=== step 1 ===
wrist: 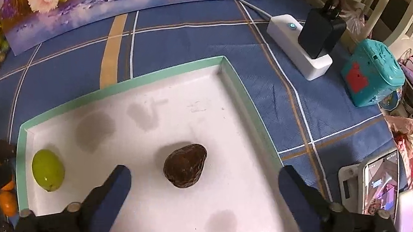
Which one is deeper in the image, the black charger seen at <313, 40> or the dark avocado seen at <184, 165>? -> I think the black charger.
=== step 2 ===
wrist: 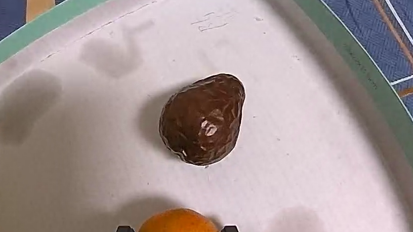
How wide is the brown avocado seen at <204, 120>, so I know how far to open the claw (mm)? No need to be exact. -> Somewhere near 33mm.
